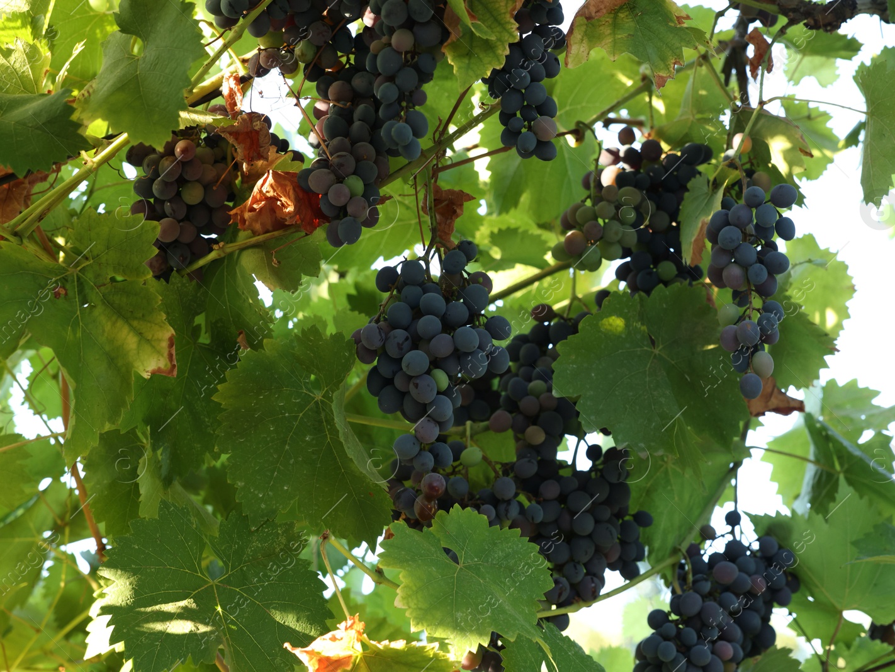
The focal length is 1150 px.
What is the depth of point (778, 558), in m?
0.915
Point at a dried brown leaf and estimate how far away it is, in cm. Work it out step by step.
Position in the image: (279, 206)
Edge pixels: (231, 211), (317, 203)
Size in pixels = √((317 - 231)² + (211 - 203)²) = 86 px
Actual size ≈ 5.5 cm
Distance = focal length × actual size / size in pixels = 1150 × 5.5 / 86 = 73.5 cm
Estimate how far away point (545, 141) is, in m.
0.741
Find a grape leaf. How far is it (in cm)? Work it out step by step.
Position in the image: (296, 438)
Edge pixels: (264, 342), (355, 545)
Size in pixels = √((355 - 264)² + (545 - 342)²) = 222 px
Actual size ≈ 14.5 cm
Distance = focal length × actual size / size in pixels = 1150 × 14.5 / 222 = 75.1 cm
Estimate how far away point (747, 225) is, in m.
0.755
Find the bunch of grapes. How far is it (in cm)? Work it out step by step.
Position in the image: (750, 276)
Edge pixels: (746, 397), (756, 173)
Size in pixels = √((756 - 746)² + (397 - 173)²) = 224 px
Actual size ≈ 14.6 cm
Distance = focal length × actual size / size in pixels = 1150 × 14.6 / 224 = 75.0 cm
